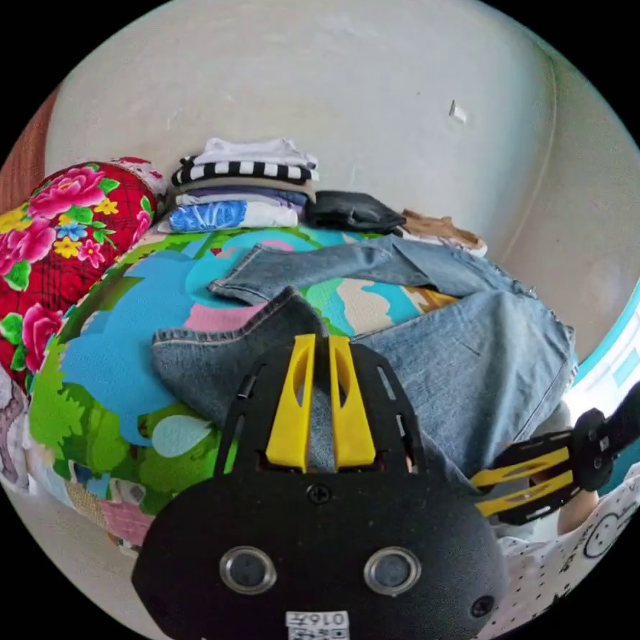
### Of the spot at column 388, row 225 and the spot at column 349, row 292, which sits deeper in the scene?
the spot at column 388, row 225

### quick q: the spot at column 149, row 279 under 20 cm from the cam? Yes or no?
no

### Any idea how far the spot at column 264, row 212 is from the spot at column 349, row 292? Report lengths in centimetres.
about 42.2 cm

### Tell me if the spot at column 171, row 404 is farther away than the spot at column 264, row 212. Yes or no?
no

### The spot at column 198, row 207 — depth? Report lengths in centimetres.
about 52.6 cm

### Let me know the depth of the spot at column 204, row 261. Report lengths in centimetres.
about 42.9 cm

